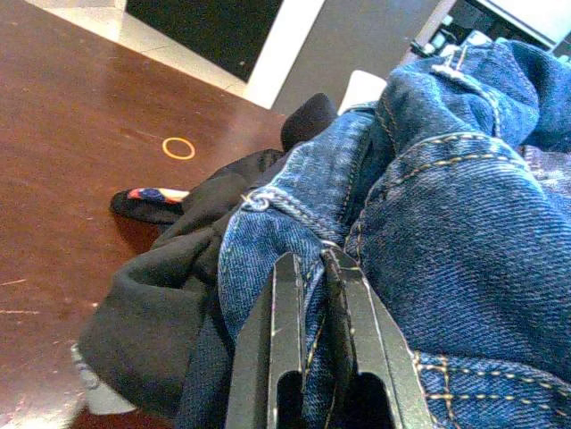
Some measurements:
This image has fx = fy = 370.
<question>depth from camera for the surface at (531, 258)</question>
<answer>The surface at (531, 258) sits 8.7 cm from the camera.</answer>
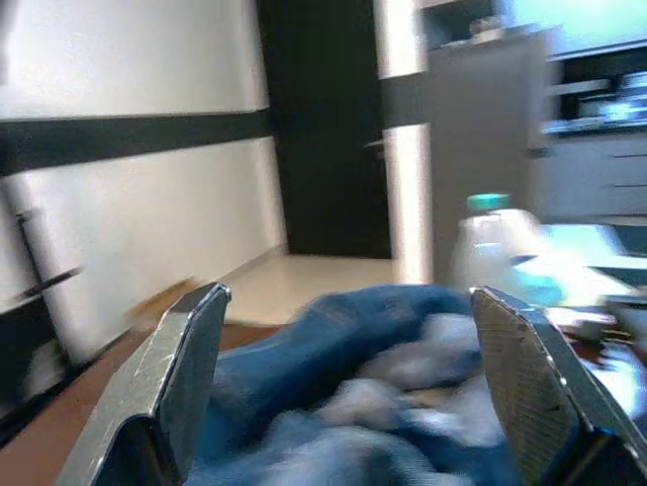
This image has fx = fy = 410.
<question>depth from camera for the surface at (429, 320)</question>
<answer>The surface at (429, 320) sits 30.1 cm from the camera.</answer>
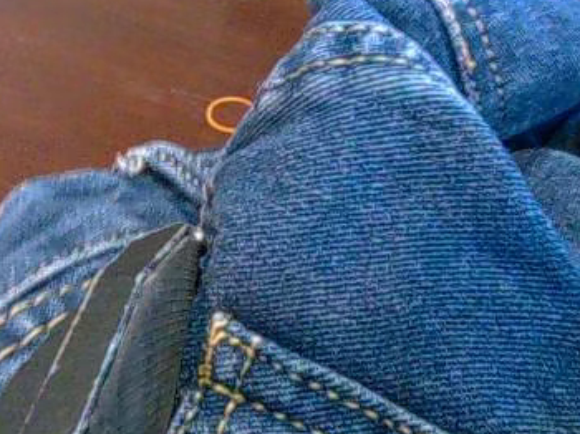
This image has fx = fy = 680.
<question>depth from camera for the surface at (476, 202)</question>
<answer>The surface at (476, 202) sits 10.4 cm from the camera.</answer>
